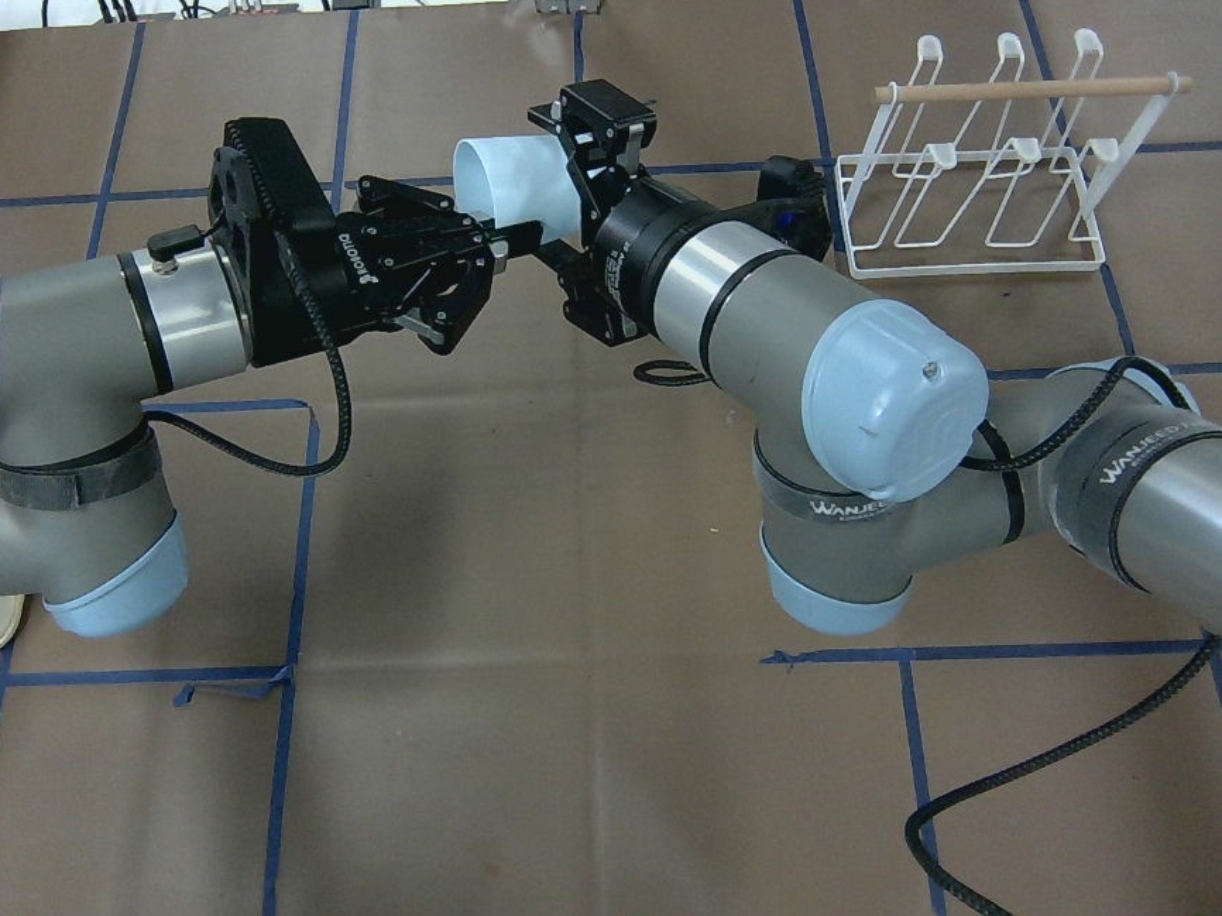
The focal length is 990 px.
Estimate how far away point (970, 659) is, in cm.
77.2
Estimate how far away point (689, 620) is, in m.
0.797
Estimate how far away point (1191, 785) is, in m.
0.727
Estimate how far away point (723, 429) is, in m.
0.863
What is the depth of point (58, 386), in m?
0.468
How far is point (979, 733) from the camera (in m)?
0.746
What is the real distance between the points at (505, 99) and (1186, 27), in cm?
70.7
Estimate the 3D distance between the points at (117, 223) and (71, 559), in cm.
58.8
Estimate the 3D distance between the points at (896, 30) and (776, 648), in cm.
66.6
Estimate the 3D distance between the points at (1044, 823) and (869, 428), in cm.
50.0
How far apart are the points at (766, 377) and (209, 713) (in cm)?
57.2
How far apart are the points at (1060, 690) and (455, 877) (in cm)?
48.1
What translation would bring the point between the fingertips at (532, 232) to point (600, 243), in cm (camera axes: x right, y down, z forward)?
3.9, 1.9, -7.5
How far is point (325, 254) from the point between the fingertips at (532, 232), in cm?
14.0
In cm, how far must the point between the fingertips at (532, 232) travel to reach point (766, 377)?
22.2
